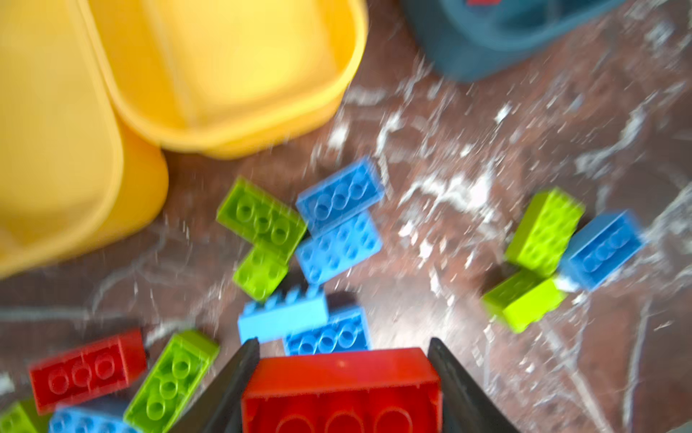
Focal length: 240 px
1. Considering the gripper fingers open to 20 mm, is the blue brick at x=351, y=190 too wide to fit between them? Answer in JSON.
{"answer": true}
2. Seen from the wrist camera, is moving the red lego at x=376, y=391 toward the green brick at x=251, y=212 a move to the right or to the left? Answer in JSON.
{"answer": "left"}
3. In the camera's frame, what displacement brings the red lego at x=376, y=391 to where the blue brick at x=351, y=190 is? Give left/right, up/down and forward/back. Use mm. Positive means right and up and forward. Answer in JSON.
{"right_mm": -4, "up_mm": 69, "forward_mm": 124}
